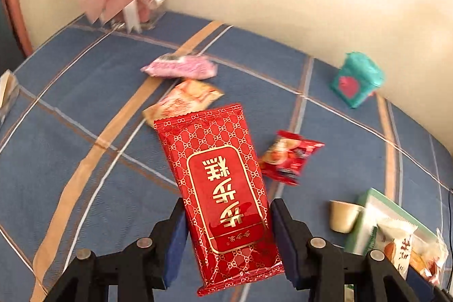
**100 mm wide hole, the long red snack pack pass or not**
Yes.

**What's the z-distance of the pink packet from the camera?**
I'd say 268 mm.

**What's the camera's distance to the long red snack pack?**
Approximately 121 mm.

